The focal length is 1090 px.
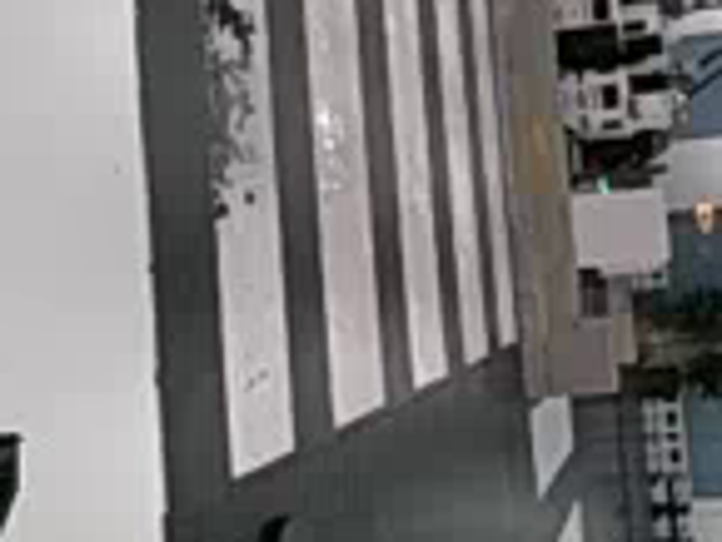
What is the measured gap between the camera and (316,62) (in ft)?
11.10

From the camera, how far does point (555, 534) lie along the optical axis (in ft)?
23.48

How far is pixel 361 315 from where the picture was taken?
11.977 ft

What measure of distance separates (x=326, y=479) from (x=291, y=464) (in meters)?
0.29

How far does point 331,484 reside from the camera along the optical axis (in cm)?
326.4

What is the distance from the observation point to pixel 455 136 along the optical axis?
5.25 meters

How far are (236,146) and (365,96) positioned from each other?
3.977 ft

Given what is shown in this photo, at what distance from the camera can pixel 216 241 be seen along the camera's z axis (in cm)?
261.9

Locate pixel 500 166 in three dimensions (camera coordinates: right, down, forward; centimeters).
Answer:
(84.5, -63.9, 646.5)

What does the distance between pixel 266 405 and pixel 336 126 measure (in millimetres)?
1069

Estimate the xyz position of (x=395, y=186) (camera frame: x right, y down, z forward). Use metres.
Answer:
(0.139, -0.335, 4.181)

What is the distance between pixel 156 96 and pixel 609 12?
24.038 ft

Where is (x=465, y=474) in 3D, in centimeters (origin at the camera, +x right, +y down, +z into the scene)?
(47.1, 89.1, 491.1)

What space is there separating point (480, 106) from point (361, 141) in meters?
2.38

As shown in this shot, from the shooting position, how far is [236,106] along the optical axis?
2770 mm

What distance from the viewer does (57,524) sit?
23.92 inches

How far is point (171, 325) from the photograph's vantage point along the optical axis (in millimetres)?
2378
